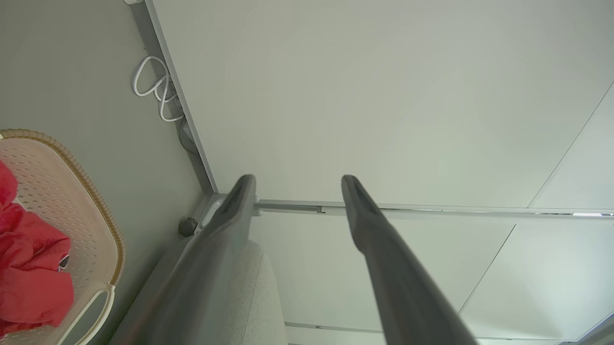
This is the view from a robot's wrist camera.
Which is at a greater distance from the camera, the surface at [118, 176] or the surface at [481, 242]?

the surface at [481, 242]

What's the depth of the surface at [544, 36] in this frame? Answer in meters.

0.532 metres

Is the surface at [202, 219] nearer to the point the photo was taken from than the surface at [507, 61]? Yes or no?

no

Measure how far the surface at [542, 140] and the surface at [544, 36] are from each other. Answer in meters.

0.313 metres

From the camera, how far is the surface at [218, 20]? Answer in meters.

0.578 metres

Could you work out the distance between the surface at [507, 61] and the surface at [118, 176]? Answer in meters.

1.022 metres

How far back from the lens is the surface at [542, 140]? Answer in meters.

0.683 metres

